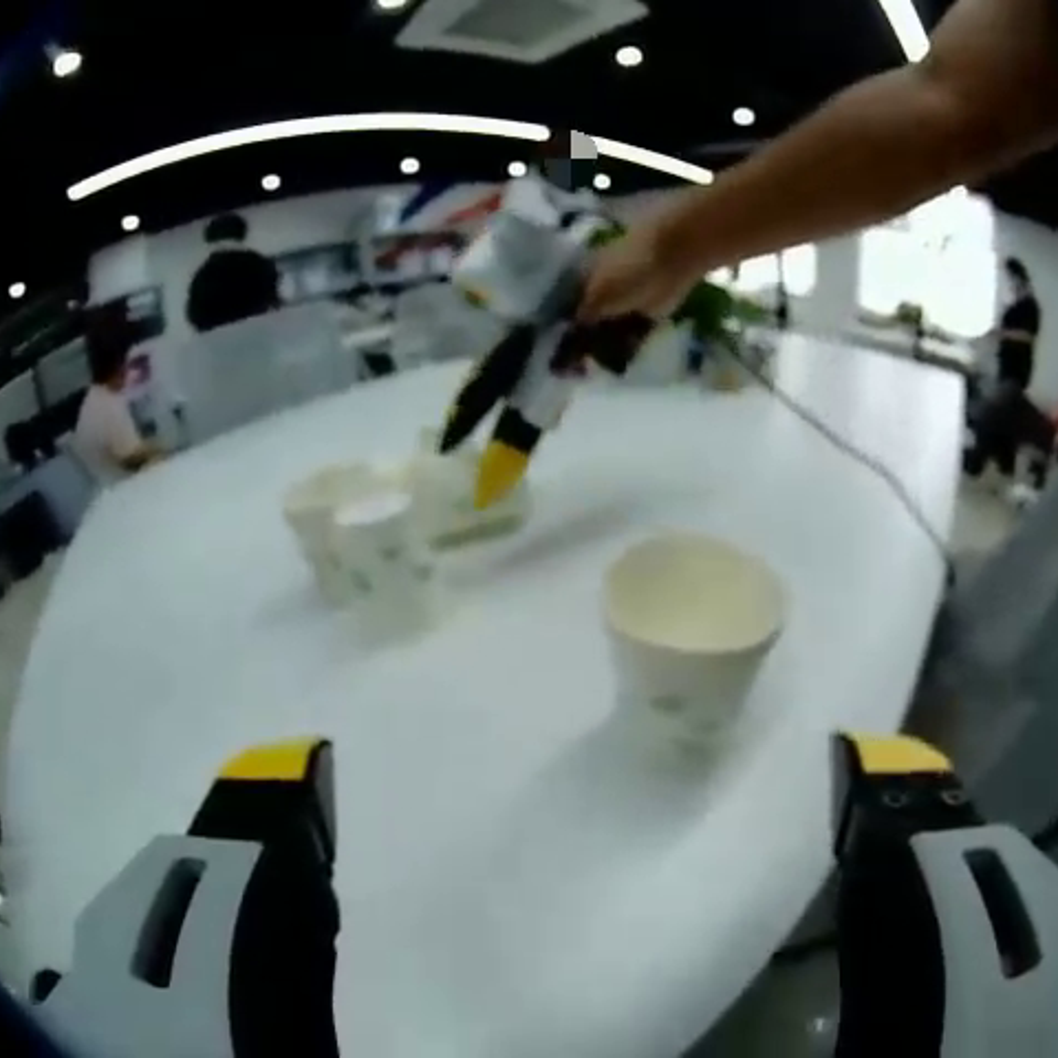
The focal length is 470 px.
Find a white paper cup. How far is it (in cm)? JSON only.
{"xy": [691, 600], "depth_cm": 17.7}
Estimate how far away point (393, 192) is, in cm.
387.4
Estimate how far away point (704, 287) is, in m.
0.699
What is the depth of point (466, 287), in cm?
26.3
